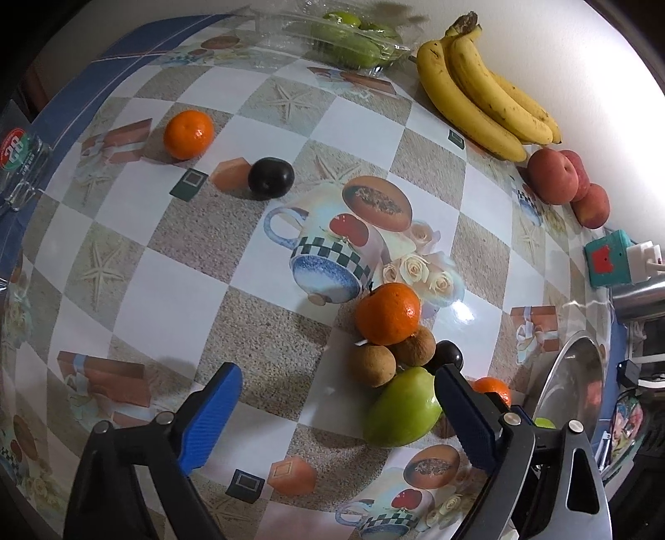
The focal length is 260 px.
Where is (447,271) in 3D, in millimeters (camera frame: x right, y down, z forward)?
(80, -15, 173)

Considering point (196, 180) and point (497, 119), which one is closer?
point (196, 180)

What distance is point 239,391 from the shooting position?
0.11 meters

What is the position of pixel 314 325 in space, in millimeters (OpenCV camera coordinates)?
(-13, 19, 147)

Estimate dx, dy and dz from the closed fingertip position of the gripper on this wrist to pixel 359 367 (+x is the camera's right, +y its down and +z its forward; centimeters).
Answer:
(1.2, 0.6, 0.3)

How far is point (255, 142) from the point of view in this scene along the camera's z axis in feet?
0.51

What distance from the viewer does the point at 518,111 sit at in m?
0.16

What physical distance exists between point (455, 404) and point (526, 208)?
0.24 metres

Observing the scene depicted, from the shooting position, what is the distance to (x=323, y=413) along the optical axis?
13.9 centimetres

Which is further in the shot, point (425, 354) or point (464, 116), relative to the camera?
point (464, 116)

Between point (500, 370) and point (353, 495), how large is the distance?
15.0cm

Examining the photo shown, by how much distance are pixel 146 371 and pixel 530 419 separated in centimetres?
27.3

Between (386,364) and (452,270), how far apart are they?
0.09m

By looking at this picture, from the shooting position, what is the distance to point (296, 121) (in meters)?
0.17

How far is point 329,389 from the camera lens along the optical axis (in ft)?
0.47

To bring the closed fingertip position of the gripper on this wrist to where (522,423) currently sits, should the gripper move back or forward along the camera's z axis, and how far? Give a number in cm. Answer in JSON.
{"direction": "back", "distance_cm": 6.8}

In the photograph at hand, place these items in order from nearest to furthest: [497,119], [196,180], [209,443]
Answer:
[209,443] < [196,180] < [497,119]

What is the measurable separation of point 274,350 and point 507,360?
18.5 centimetres

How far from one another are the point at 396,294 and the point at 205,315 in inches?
4.20

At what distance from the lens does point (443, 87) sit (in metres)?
0.18

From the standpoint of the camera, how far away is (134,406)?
4.35 inches

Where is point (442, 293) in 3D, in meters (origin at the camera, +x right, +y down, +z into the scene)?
(0.074, 0.001, 0.169)

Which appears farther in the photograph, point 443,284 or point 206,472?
point 443,284

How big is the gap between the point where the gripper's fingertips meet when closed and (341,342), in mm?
19

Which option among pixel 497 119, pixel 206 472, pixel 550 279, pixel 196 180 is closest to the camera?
pixel 206 472

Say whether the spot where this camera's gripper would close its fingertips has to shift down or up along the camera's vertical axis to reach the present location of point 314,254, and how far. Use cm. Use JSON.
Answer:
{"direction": "up", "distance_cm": 5.8}

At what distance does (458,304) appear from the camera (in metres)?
0.17
